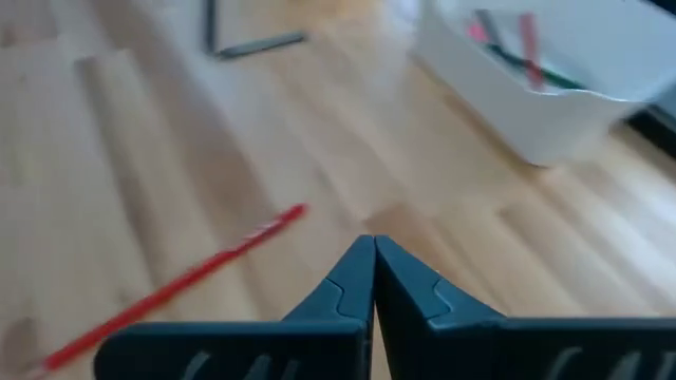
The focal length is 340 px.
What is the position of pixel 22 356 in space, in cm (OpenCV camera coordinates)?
(-16.4, 8.4, 17.3)

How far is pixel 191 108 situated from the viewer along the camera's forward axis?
27.1 cm

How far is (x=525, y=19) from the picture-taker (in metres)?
0.346

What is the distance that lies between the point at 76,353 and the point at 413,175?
0.229 meters

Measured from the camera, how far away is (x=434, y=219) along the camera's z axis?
0.791 feet

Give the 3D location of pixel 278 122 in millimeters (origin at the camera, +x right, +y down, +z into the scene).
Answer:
(-53, -54, 272)

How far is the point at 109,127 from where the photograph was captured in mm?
253

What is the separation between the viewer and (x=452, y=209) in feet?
0.808

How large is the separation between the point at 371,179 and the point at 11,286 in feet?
0.734

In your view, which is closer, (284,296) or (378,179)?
(284,296)

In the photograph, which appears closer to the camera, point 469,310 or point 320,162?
point 469,310

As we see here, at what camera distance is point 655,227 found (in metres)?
0.257

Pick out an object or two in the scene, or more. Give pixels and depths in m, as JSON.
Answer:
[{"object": "pencil", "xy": [174, 285], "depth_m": 0.196}]

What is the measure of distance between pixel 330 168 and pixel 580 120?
6.89 inches

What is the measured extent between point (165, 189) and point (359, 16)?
265 millimetres

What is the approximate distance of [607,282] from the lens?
9.02 inches

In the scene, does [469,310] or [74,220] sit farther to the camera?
[74,220]

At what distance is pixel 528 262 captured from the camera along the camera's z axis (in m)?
0.231
